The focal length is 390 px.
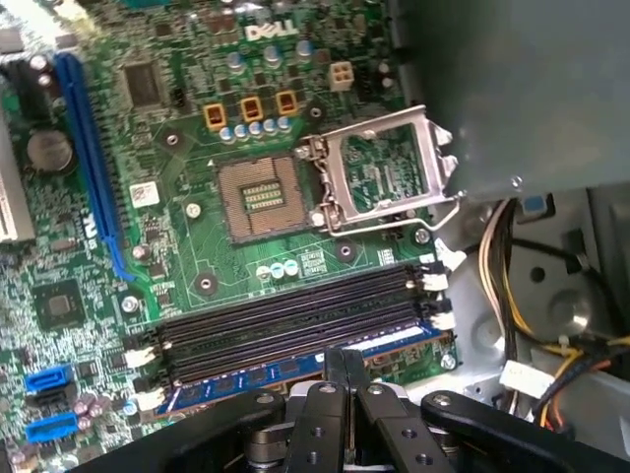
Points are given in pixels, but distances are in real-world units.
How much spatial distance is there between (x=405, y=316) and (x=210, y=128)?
0.461 feet

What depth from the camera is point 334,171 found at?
201 mm

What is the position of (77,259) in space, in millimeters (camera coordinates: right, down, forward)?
(-119, 9, 193)

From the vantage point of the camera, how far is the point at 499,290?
22.2cm

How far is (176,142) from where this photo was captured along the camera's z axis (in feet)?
0.646

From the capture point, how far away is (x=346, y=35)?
0.675 feet

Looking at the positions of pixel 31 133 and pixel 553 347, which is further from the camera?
pixel 553 347

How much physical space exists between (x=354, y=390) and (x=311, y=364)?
68 mm

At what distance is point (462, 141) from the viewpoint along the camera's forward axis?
18.0 cm

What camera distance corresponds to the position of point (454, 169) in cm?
19.1

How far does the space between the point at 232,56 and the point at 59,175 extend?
10.4 centimetres

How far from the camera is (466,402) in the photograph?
106mm

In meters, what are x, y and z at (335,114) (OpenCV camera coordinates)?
(0.010, -0.067, 0.206)

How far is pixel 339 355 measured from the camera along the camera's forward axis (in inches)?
5.99

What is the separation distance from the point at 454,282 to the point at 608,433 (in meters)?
0.099

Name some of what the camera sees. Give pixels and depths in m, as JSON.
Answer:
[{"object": "green motherboard", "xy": [197, 266], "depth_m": 0.200}, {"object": "processor socket", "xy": [258, 197], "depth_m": 0.202}, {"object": "ram", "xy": [285, 369], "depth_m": 0.187}]

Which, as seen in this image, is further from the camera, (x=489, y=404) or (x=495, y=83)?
(x=489, y=404)

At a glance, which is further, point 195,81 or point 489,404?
point 489,404
